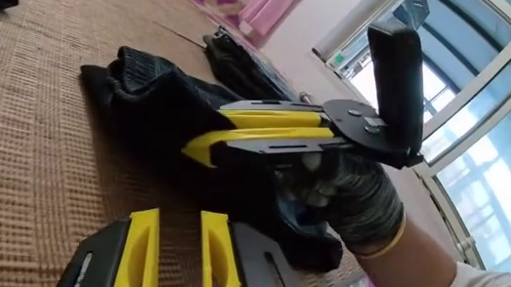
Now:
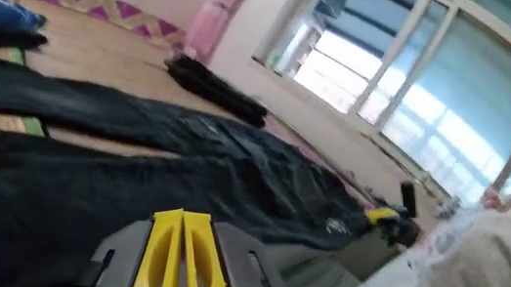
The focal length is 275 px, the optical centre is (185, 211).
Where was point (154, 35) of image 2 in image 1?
[208, 2]
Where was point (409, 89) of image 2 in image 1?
[478, 139]
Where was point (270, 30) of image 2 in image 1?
[340, 25]
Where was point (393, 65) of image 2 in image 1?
[467, 106]
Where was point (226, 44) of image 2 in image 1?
[287, 28]
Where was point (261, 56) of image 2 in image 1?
[323, 50]
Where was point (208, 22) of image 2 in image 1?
[272, 0]
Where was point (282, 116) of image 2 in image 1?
hidden
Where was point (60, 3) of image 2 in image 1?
out of view
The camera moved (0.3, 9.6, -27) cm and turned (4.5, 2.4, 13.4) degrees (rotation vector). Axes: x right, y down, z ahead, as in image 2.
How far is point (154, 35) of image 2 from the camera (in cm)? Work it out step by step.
Match in image 1: (208, 2)
Lens distortion: too large to triangulate
Depth by eye ≈ 213.2 cm
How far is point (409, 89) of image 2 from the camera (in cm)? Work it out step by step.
Match in image 1: (478, 139)
Lens distortion: too large to triangulate
Depth by eye ≈ 129.6 cm
